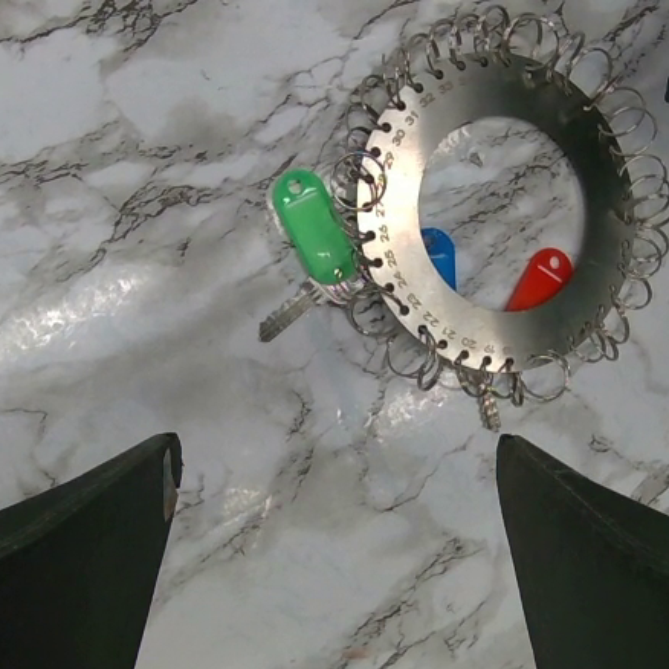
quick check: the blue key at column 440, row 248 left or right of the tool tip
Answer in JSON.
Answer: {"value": "right"}
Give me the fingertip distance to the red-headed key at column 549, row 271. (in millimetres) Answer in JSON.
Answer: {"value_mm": 173}
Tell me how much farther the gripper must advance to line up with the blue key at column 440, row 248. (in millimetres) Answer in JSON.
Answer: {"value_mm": 126}
